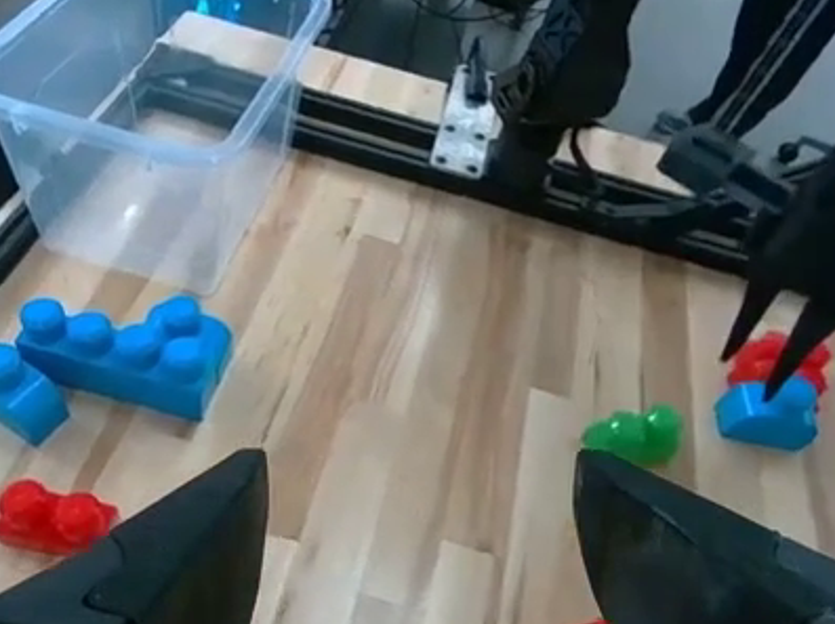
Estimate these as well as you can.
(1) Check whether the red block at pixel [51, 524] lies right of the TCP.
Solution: Nope
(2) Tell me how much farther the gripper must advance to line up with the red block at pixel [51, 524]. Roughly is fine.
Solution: 23 centimeters
